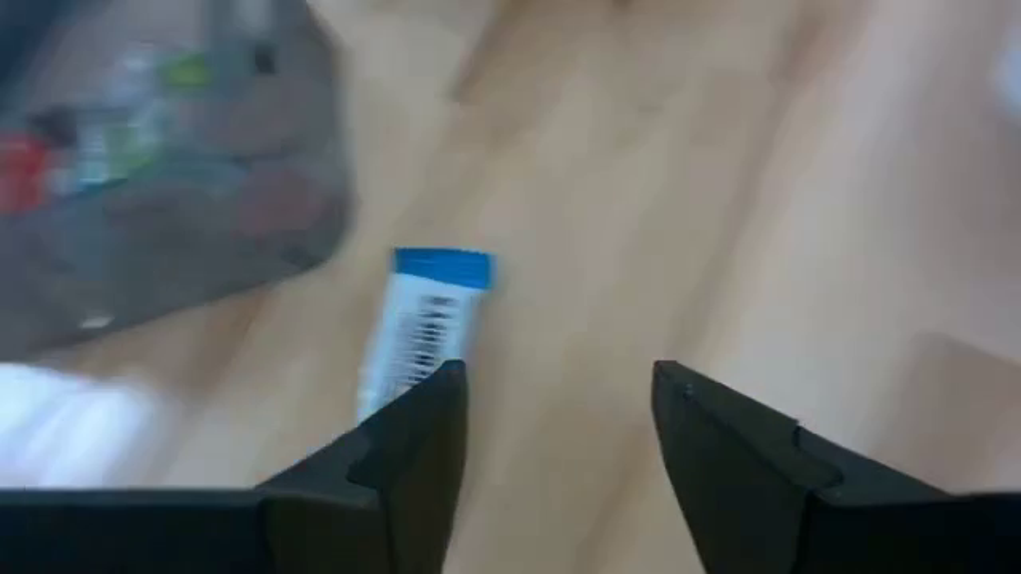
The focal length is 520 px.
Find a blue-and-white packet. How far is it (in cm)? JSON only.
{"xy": [418, 329], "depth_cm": 16.4}
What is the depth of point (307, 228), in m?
0.172
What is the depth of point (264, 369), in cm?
18.5
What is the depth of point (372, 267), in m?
0.187
